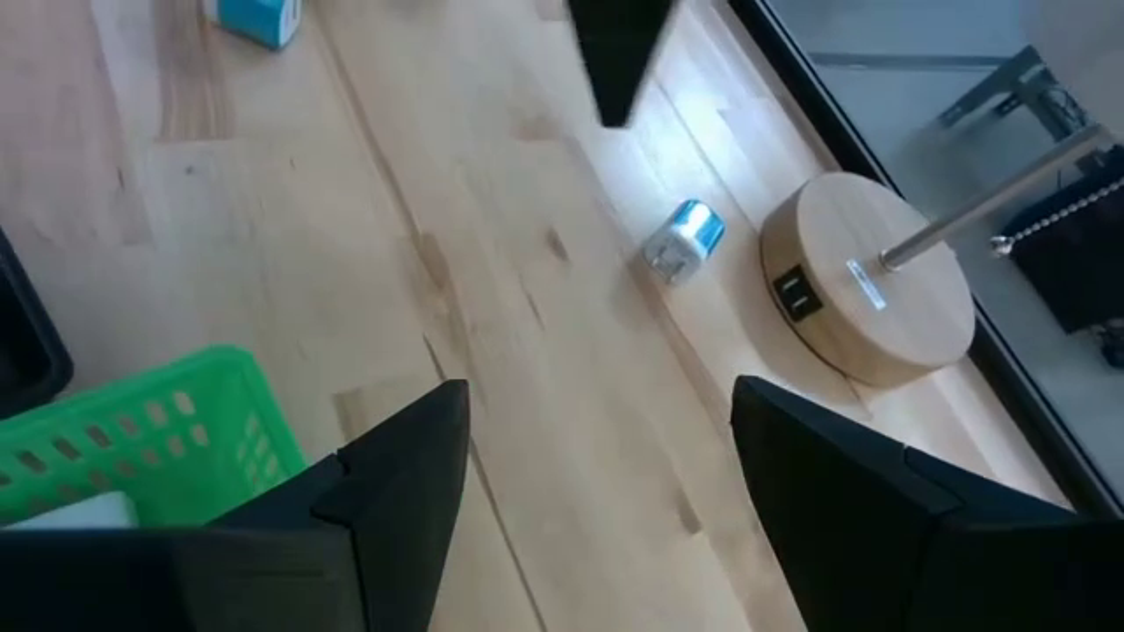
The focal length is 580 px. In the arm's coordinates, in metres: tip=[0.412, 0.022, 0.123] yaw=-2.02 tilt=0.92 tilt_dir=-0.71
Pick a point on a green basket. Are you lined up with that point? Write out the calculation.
Green basket: pixel (172, 438)
Where the gripper would land if lowered vertically: (472, 524)
Gap right in the image ≈ -0.100 m
Gap up in the image ≈ 0.015 m
Image right, in the arm's axes = (cos(yaw), sin(yaw)) = (cos(-2.02), sin(-2.02)) = (-0.434, -0.901)
Image up, in the arm's axes = (-sin(yaw), cos(yaw)) = (0.901, -0.434)
Move = gap right × image right + gap up × image up = -0.100 × (-0.434, -0.901) + 0.015 × (0.901, -0.434) = (0.057, 0.084) m
Goal = tip + move = (0.412, 0.022) + (0.057, 0.084) = (0.469, 0.106) m
Distance to move = √(0.057² + 0.084²) = 0.102 m
Lined up (within 0.02 m)? 0.102 ≥ 0.02, so no
